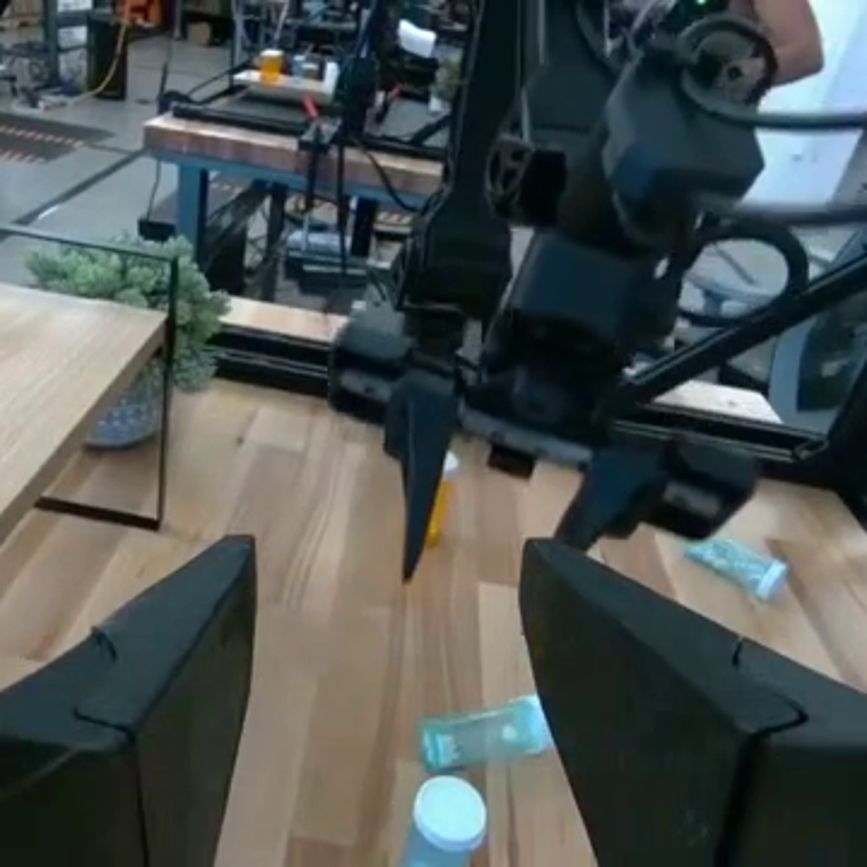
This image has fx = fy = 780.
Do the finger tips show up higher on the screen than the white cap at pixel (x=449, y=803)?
Yes.
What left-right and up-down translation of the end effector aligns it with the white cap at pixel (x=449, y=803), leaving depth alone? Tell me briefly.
Slide 3.3cm to the right and 17.0cm down.
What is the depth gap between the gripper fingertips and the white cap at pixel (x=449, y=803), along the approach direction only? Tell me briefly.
Approx. 12.9cm.
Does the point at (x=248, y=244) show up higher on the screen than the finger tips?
Yes.
